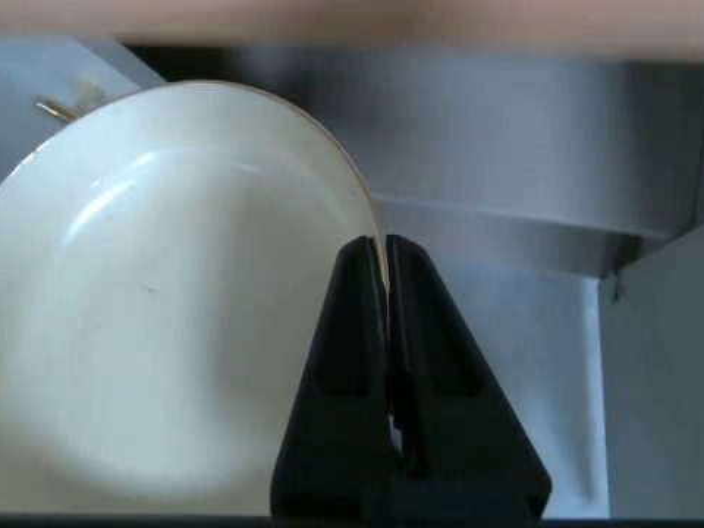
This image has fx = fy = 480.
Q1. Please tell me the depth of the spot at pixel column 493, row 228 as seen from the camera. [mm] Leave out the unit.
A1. 757

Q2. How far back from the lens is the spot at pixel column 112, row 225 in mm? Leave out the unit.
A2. 174

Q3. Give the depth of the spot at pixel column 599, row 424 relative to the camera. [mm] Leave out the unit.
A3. 795

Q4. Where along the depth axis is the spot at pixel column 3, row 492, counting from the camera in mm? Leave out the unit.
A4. 138

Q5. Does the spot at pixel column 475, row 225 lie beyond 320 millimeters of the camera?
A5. yes

